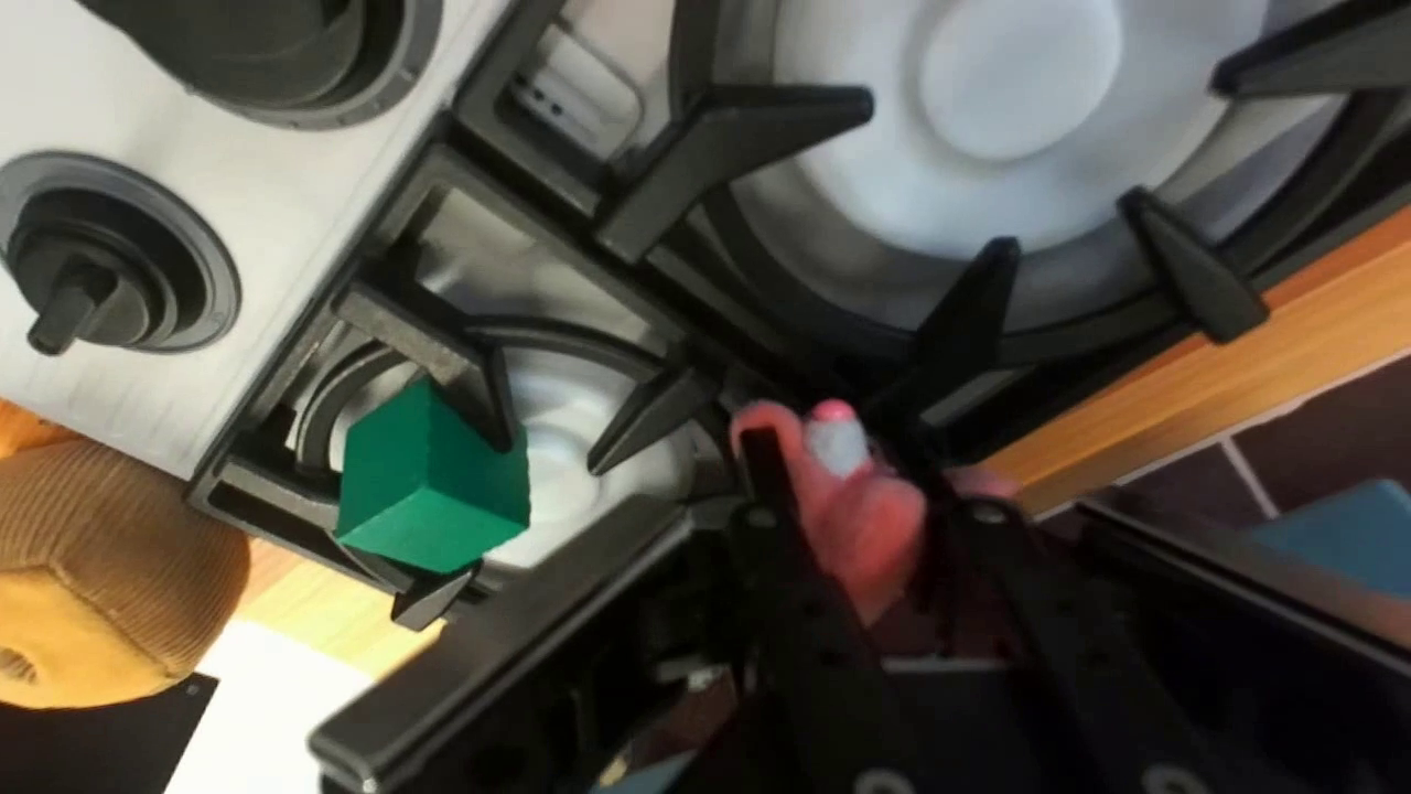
The green block is approximately 44 millimeters in width.
The green block appears at a camera distance of 168 millimeters.
